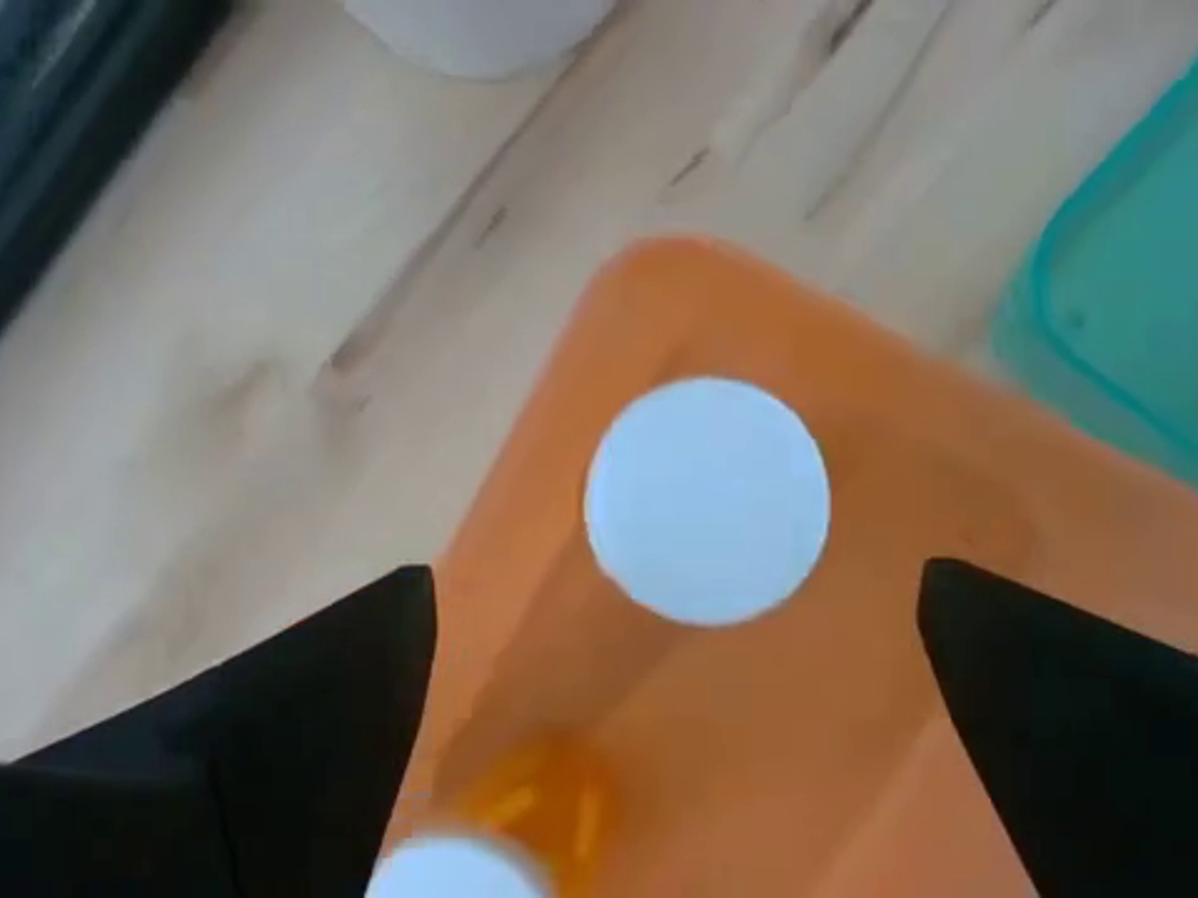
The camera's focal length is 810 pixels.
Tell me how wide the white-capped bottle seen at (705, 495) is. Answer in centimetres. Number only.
4.5

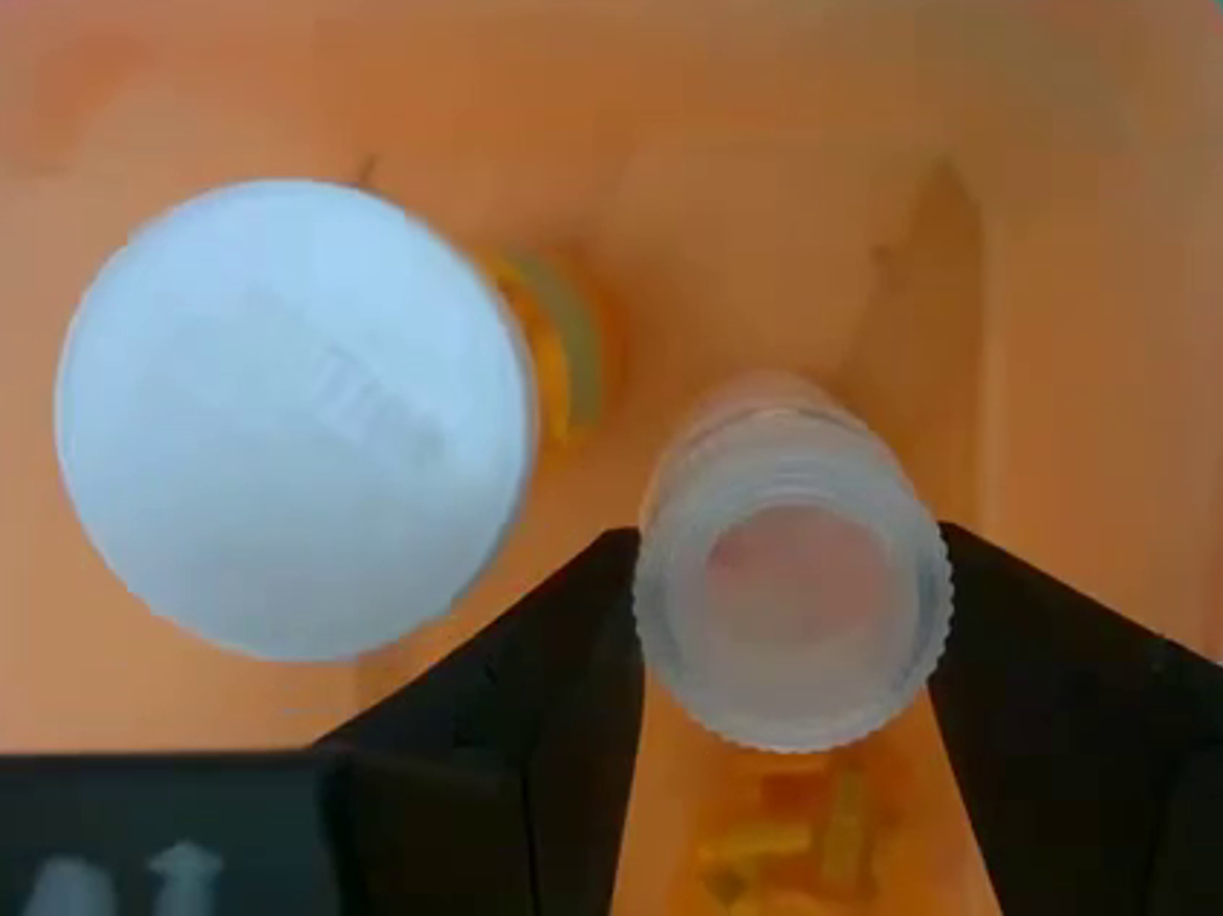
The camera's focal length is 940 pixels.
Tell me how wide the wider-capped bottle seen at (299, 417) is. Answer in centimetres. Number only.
4.3

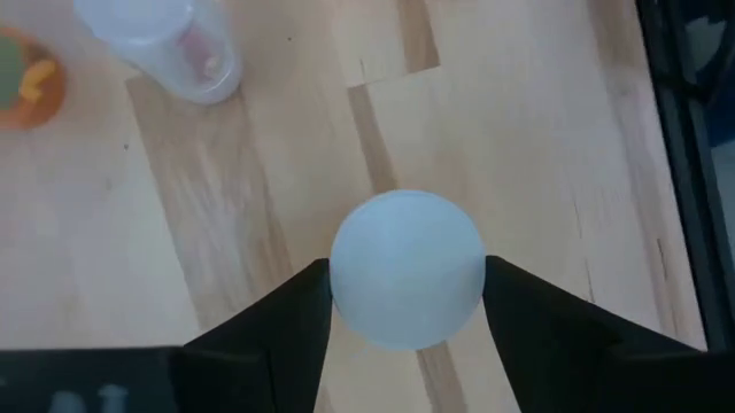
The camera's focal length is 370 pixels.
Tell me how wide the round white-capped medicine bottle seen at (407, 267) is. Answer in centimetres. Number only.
4.2

